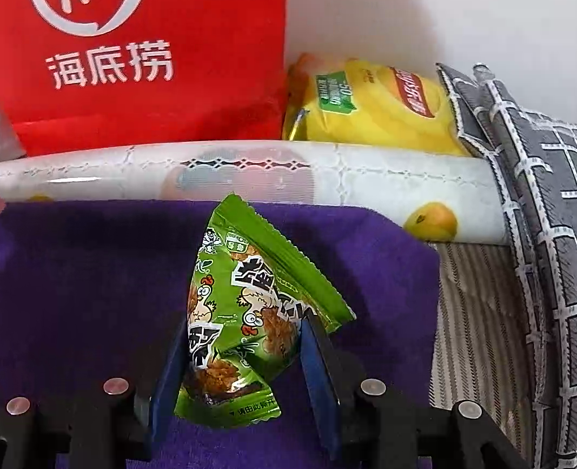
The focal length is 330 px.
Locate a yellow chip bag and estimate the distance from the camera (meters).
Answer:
(373, 108), 0.222 meters

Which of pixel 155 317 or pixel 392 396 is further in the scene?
pixel 155 317

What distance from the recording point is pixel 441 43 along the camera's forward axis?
266 mm

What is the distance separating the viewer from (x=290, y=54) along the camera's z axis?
0.930 ft

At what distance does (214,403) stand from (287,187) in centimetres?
11.5

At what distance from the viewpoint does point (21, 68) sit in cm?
15.4

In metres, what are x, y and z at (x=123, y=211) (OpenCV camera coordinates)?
(-0.090, -0.013, 0.166)

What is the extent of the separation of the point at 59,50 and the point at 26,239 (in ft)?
0.42

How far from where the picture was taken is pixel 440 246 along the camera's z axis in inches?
8.31

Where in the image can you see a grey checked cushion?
[572,249]

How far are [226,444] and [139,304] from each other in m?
0.09

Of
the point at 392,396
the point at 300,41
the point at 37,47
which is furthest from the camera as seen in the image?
the point at 300,41

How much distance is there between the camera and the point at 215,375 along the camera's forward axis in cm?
9.2

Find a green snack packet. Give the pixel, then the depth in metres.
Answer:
(243, 304), 0.103 metres

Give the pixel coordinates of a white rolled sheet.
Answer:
[238, 174]

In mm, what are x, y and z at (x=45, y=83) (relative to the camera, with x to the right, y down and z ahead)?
(-164, -108, 167)

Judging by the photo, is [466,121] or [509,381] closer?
[509,381]

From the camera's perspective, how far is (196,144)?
18.4 cm

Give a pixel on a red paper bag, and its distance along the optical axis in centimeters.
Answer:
(130,6), 13.5 centimeters

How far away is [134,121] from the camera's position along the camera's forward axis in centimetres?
19.8

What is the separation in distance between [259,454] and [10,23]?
288mm

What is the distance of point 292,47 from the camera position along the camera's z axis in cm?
27.8
